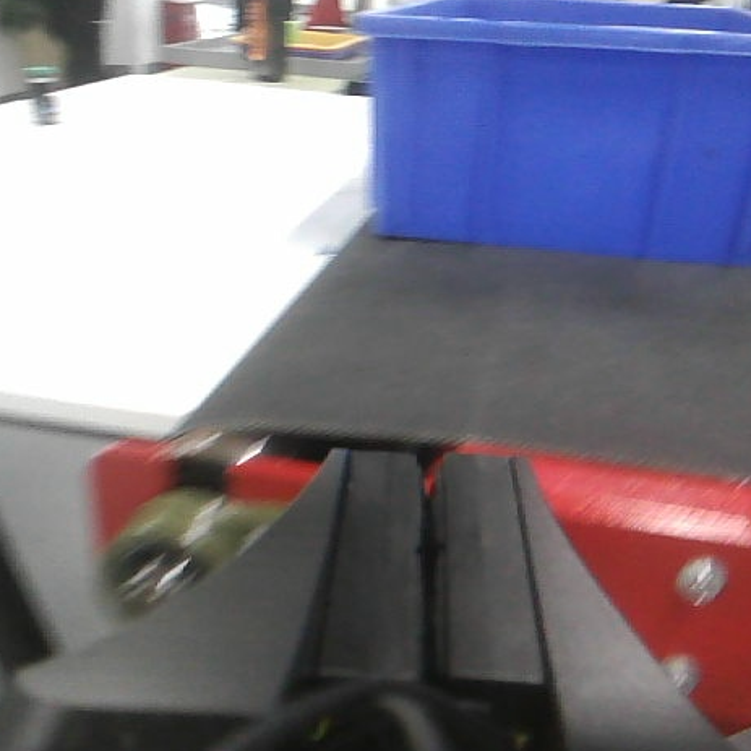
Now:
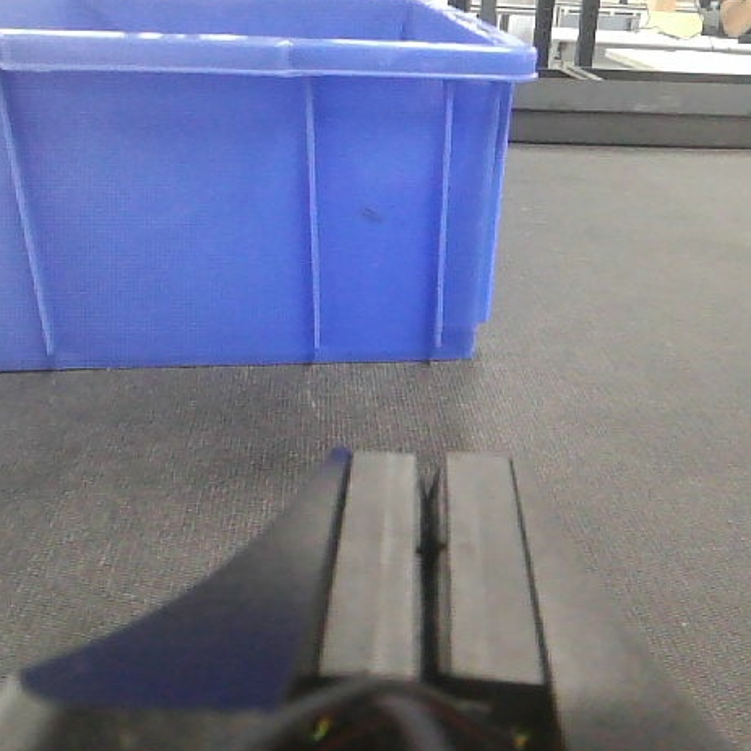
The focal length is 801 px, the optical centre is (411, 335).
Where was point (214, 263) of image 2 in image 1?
[593, 180]
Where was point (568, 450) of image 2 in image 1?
out of view
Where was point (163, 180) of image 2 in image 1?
[572, 121]
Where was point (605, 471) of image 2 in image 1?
out of view
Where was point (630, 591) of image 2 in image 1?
out of view
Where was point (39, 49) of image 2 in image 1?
[522, 34]
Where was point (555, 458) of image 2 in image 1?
out of view
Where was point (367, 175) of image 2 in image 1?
[709, 126]
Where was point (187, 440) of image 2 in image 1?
[569, 286]
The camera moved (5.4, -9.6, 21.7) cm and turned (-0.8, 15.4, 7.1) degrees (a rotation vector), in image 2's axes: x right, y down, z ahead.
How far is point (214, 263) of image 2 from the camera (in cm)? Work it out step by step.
In image 1: (593, 180)
Lens distortion: small
Without the rotation = (593, 180) rotated by (0.8, -15.4, -7.1) degrees = (355, 164)
Disparity in x = 355 - 214 = 141 px
Pixels from centre = 355 - 411 = -56 px
Depth = (focal length * move right - pixels from centre * move ahead) / disparity = (801 * 5.4 - (-56) * 21.7) / 141 = (4325.4 - (-1215.2)) / 141 = 5540.6 / 141 = 39.3 cm
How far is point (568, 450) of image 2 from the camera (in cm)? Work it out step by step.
In image 1: out of view, so can't triangulate
Depth ~ 37.7 cm
